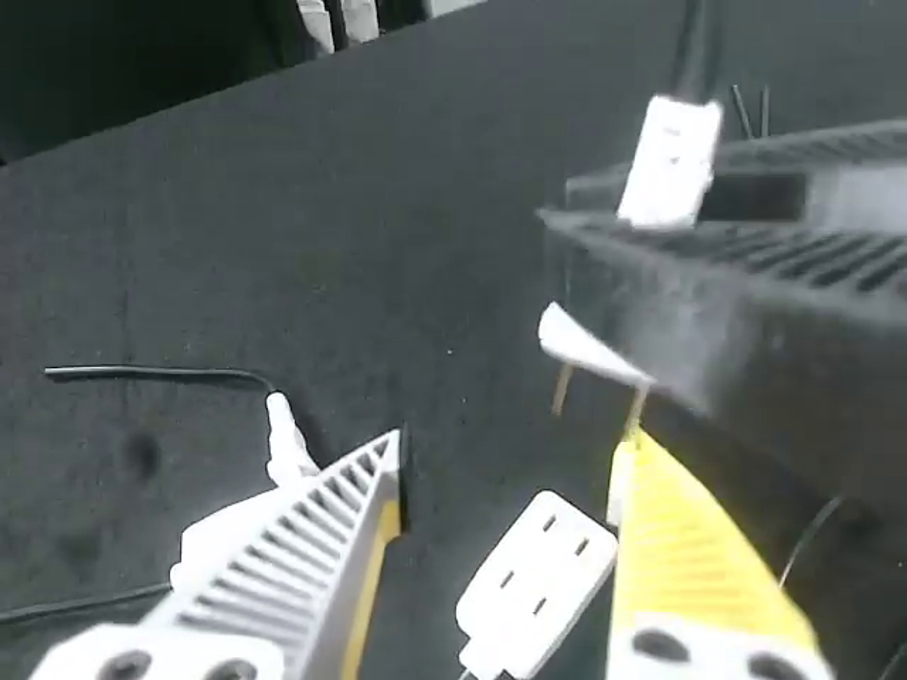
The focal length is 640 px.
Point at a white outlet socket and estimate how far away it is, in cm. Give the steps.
Location: (539, 582)
Edge pixels: (483, 563), (572, 626)
Apparent span = √((572 − 483)² + (626 − 563)²) = 109 px
Actual span ≈ 3.2 cm
Depth = focal length × actual span ÷ apparent span = 640 × 3.2 ÷ 109 = 18.8 cm
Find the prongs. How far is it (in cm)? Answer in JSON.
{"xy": [561, 387], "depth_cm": 25.5}
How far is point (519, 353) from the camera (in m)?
0.267
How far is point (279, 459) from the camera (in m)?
0.240
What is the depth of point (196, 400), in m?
0.278
